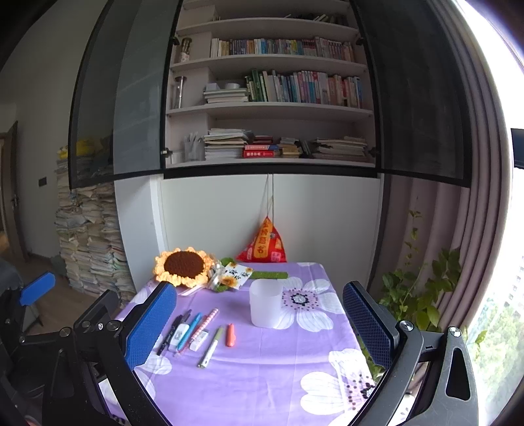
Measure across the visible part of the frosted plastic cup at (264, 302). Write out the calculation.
Physical size ~ 6.6 cm
Edges: (249, 302), (281, 304)
Apparent size = sqrt((281 - 249)**2 + (304 - 302)**2) = 32 px
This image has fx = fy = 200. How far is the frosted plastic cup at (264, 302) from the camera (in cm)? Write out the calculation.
Distance = focal length * physical size / apparent size = 200 * 6.6 / 32 = 41.2 cm
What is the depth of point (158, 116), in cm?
76.6
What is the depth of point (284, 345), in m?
0.36
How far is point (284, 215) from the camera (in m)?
0.88
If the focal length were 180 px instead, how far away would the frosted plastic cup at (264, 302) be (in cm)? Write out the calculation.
Distance = focal length * physical size / apparent size = 180 * 6.6 / 32 = 37.1 cm
